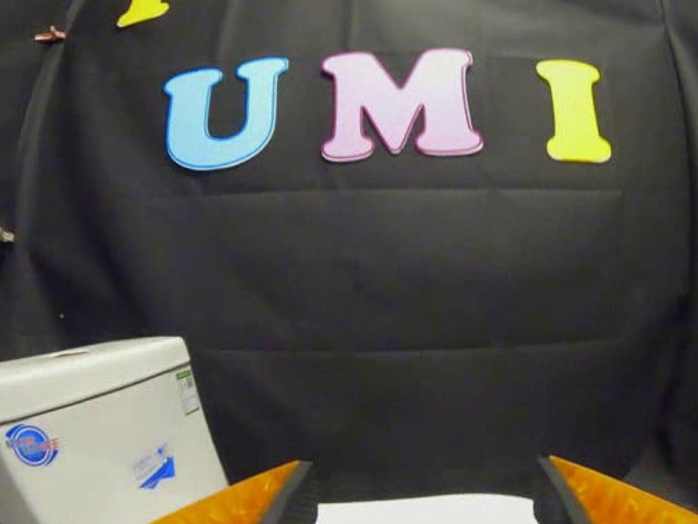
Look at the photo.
* **the black cloth wall at pixel <434, 313> camera distance:** 0.909 m
* **the white tank at pixel <81, 438> or the spot at <284, 17> in front:** the white tank at pixel <81, 438>
* **d(the black cloth wall at pixel <434, 313>, the white tank at pixel <81, 438>):** 0.716 m
* **the spot at <639, 409> camera depth:** 0.874 m
* **Euclidean the spot at <468, 45>–the spot at <284, 17>:** 0.480 m
* **distance camera to the spot at <273, 444>:** 0.935 m
